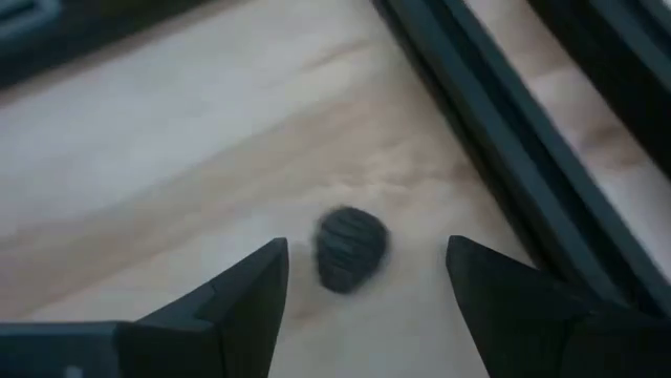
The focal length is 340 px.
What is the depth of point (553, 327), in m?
0.062
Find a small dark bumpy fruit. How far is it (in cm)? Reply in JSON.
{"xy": [352, 235], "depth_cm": 10.6}
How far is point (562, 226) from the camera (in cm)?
9.6
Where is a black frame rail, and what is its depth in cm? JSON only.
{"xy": [571, 230], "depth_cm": 9.5}
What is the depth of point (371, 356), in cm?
10.4
